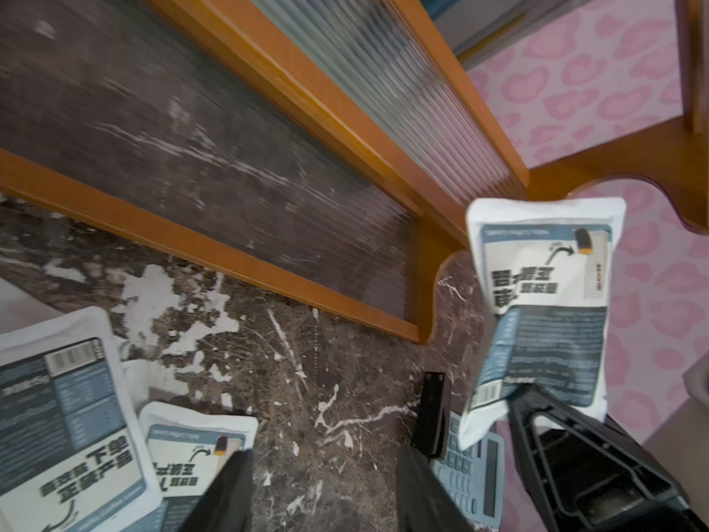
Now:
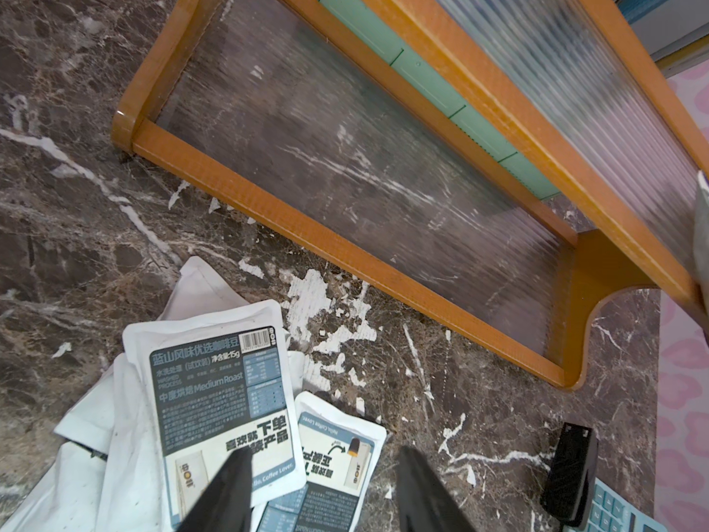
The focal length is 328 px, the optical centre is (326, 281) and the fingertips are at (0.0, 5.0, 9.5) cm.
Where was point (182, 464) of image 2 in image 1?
out of view
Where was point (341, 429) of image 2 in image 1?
[204, 432]
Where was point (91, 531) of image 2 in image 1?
out of view
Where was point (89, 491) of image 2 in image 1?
out of view
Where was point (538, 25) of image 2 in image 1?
[356, 22]
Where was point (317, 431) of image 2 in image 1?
[173, 441]
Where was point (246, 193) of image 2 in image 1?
[41, 182]
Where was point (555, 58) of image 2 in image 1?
[374, 54]
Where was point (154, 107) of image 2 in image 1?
out of view
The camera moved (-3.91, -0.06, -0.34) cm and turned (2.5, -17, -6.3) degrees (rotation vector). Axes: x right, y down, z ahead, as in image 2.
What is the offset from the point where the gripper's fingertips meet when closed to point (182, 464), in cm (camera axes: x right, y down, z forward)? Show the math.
In image 1: out of view, so can't triangulate
Estimated depth: about 18.7 cm
Right of the camera: about -8.2 cm
Down from the camera: about 9.8 cm
From the fingertips = (right, down, depth) - fingertips = (-8.2, 9.8, 18.7) - (0.0, 5.0, 9.5) = (-8.2, 4.8, 9.2) cm
Would closing now pinch that exact spot? no
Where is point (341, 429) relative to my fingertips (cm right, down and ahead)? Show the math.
In image 1: (204, 432)
Lens distortion: small
Without the rotation = (204, 432) rotated by (-2.5, 17, 6.3) degrees = (290, 430)
Disparity in x = 290 - 341 = -51 px
Pixels from centre = 290 - 326 = -36 px
Depth = (focal length * move right - pixels from centre * move ahead) / disparity = (328 * (-3.91) - (-36) * (-0.34)) / (-51) = (-1282.48 - 12.24) / (-51) = -1294.72 / (-51) = 25.4 cm
Right of the camera: about 1.2 cm
Down from the camera: about 10.7 cm
From the fingertips = (right, down, depth) - fingertips = (1.2, 10.7, 25.4) - (0.0, 5.0, 9.5) = (1.2, 5.7, 15.9) cm
Would closing now pinch that exact spot? no
